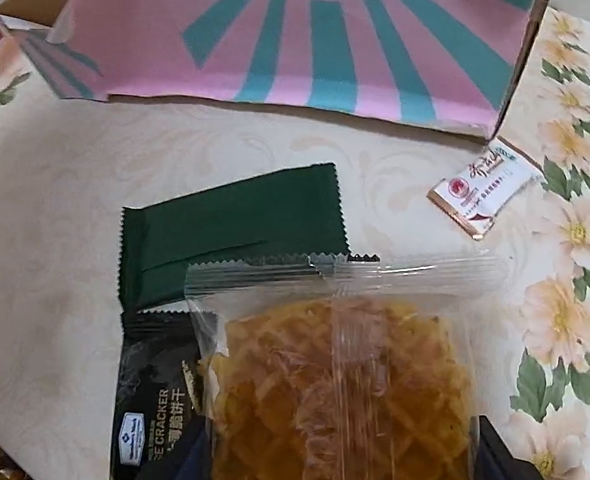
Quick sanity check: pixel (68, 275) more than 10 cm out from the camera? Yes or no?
yes

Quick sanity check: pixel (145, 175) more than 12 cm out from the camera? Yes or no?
yes

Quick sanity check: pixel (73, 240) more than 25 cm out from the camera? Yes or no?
no

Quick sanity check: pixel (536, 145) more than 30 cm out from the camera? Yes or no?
no

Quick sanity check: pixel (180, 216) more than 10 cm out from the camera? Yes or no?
yes

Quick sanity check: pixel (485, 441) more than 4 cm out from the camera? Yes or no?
yes

